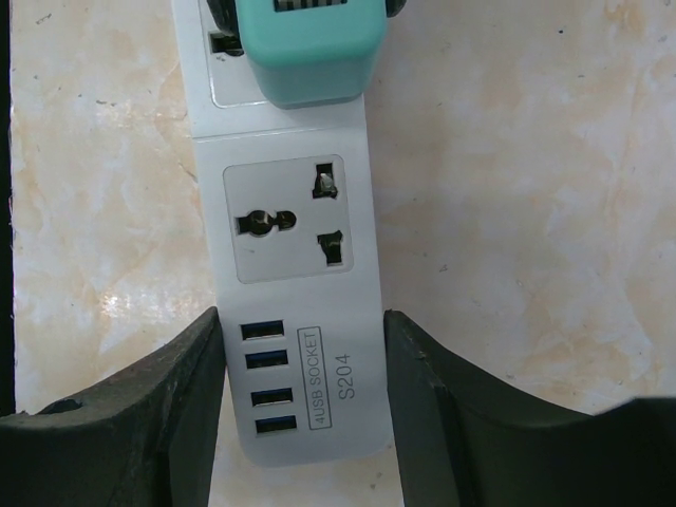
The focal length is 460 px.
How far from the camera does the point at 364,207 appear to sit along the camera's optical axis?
0.131m

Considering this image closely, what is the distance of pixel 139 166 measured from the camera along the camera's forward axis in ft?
0.516

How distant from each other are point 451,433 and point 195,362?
0.190ft

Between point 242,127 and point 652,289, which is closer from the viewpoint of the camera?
point 242,127

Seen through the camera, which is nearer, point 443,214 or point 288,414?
point 288,414

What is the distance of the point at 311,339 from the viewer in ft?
0.446

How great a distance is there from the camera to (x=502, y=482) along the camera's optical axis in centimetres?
5.8

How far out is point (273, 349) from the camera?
0.444 ft

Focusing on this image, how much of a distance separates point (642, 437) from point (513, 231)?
137mm

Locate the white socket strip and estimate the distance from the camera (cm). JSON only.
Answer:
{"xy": [287, 244], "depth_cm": 13.0}

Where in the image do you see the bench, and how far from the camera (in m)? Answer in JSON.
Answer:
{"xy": [562, 212], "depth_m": 0.168}

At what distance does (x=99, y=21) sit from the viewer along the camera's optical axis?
0.149 metres

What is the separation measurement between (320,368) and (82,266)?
9.5 centimetres

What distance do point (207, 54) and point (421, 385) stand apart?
0.325 feet

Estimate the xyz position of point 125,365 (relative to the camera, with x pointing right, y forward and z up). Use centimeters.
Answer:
(-8.0, 16.8, -4.2)

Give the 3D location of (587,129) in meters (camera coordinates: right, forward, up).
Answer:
(0.088, 0.164, 0.044)

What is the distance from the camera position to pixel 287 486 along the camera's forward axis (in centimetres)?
17.8

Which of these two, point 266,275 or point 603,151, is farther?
point 603,151

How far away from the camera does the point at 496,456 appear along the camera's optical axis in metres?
0.059
